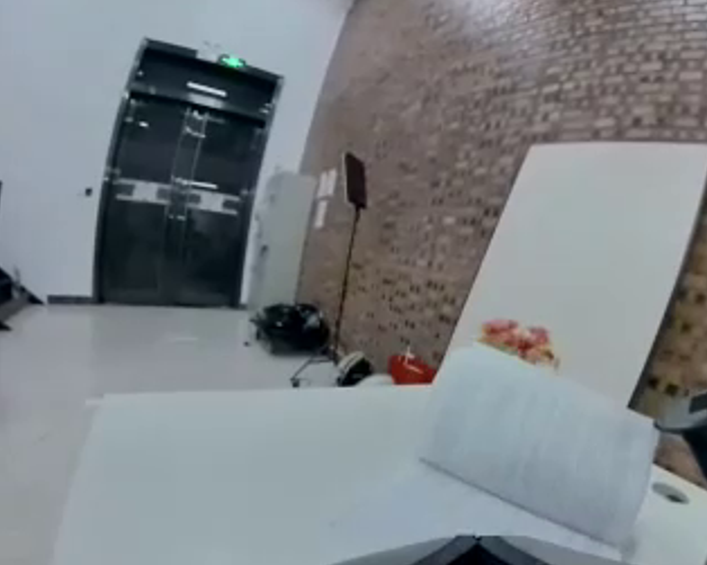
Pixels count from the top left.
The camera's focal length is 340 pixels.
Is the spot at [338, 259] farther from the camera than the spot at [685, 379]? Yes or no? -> yes
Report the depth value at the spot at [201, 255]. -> 4.93 m
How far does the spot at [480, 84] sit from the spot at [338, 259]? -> 2.02 m
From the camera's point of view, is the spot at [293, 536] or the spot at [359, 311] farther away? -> the spot at [359, 311]
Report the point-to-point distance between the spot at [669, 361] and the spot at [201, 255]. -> 5.23 m
